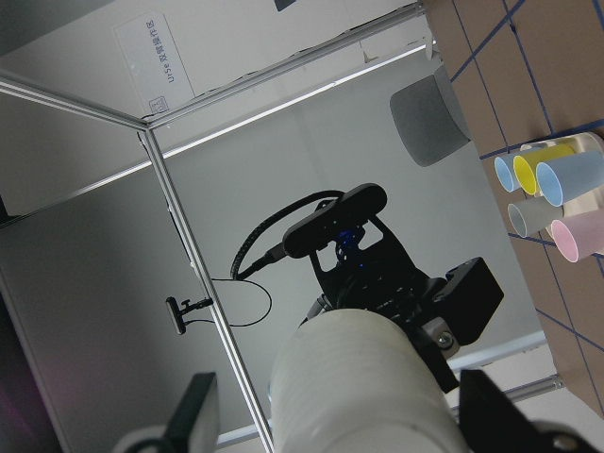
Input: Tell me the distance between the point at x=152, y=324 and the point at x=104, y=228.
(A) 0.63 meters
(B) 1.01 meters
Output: (A) 0.63 meters
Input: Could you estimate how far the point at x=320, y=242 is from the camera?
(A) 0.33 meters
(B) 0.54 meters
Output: (A) 0.33 meters
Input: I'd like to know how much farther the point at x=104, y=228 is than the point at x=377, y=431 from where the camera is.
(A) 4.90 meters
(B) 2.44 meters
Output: (B) 2.44 meters
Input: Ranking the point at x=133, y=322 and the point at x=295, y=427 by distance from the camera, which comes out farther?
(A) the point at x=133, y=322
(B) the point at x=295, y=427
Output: (A) the point at x=133, y=322
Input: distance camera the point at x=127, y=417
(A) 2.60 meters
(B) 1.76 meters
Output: (A) 2.60 meters
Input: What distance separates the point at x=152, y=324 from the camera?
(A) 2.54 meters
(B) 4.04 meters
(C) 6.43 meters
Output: (A) 2.54 meters
